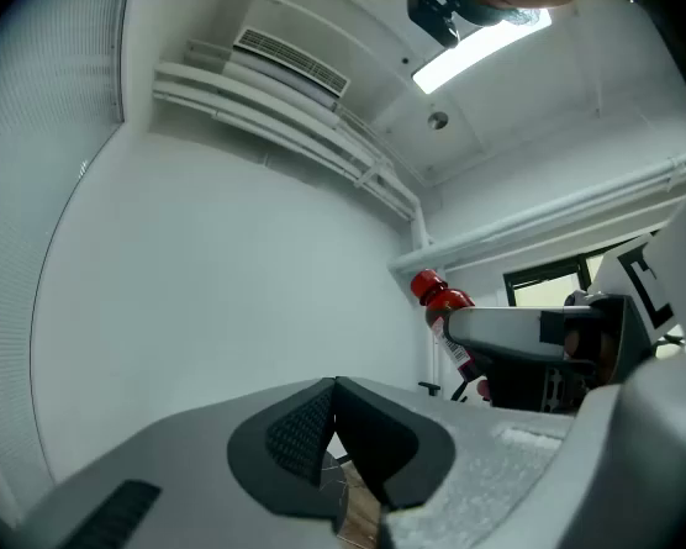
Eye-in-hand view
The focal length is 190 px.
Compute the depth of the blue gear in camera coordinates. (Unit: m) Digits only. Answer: not in view
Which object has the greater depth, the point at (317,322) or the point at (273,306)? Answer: point at (317,322)
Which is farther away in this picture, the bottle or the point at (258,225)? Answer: point at (258,225)
